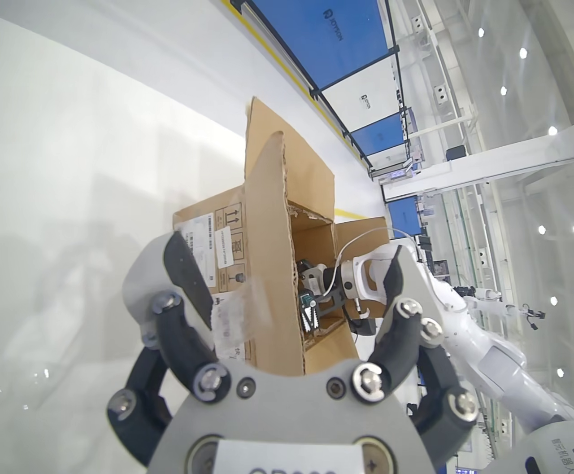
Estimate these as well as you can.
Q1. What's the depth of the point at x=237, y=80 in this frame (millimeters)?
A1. 1625 millimeters

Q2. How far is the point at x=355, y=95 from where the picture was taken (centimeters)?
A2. 297.4 centimeters

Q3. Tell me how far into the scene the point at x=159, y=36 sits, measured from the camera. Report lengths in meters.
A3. 1.079 meters

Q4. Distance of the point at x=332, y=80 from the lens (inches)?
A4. 105.7 inches

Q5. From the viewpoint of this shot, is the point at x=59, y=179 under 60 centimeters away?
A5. Yes

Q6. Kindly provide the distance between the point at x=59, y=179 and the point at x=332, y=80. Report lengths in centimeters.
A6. 321.9 centimeters

